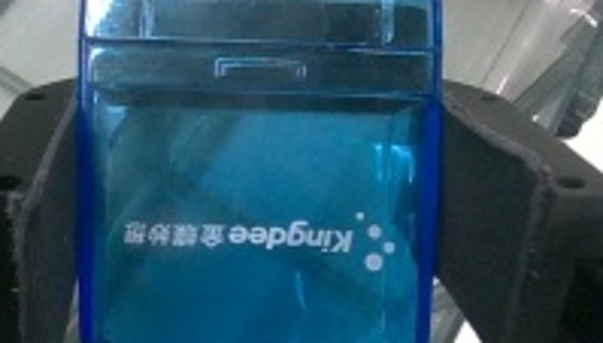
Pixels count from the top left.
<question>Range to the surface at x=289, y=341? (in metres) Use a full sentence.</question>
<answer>The surface at x=289, y=341 is at a depth of 0.092 metres.</answer>
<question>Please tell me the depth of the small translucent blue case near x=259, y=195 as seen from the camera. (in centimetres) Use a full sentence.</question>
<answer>Along the camera's viewing axis, the small translucent blue case near x=259, y=195 is 9.4 centimetres out.</answer>
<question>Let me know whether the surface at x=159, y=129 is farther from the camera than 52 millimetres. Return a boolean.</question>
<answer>True</answer>
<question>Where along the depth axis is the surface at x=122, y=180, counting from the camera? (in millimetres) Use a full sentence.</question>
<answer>The surface at x=122, y=180 appears at a camera distance of 92 millimetres.</answer>
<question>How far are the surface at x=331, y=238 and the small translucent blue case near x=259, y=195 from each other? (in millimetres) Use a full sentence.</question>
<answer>Taking depth into account, the surface at x=331, y=238 and the small translucent blue case near x=259, y=195 are 12 millimetres apart.</answer>
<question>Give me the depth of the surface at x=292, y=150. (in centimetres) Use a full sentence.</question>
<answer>The surface at x=292, y=150 has a depth from the camera of 9.6 centimetres.</answer>
